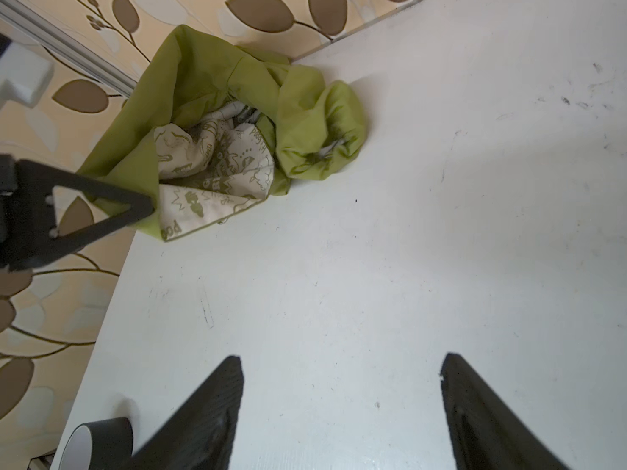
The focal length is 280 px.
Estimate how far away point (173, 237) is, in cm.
28.6
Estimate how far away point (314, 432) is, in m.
0.279
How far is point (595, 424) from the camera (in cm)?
18.7
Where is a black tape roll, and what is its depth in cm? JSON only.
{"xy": [101, 441], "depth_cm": 38.6}
